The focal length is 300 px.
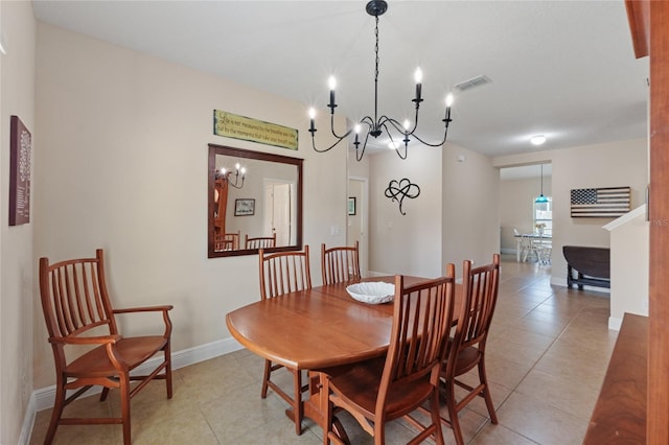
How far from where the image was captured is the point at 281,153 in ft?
10.2

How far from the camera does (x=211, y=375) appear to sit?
2385mm

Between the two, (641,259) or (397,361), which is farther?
(641,259)

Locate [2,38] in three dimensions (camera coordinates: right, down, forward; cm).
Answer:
(-133, -74, 121)

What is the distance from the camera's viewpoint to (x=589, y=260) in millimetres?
4629

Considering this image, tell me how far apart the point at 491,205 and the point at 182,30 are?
6.04m

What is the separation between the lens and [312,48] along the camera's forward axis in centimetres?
226

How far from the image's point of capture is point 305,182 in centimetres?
332

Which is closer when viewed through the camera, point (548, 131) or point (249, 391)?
point (249, 391)

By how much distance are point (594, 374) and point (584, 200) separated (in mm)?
3948

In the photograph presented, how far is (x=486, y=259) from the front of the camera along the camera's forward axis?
19.8ft

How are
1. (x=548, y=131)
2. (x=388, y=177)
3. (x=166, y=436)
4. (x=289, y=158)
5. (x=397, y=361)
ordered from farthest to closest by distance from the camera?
(x=388, y=177)
(x=548, y=131)
(x=289, y=158)
(x=166, y=436)
(x=397, y=361)

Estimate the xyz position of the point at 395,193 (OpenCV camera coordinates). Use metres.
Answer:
(1.12, -0.52, 5.50)

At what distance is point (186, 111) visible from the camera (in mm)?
2533

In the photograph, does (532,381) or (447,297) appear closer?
(447,297)

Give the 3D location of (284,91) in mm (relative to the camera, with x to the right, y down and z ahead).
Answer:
(-493, -1302, 2990)

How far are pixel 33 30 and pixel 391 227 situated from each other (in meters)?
4.92

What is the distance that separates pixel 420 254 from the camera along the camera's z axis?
16.9ft

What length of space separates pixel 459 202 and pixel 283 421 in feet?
14.9

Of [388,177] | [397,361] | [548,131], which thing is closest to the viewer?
[397,361]

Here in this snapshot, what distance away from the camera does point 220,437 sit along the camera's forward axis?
1.72m

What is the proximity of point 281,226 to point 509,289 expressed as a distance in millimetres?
4142

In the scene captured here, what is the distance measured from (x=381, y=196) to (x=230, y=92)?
141 inches
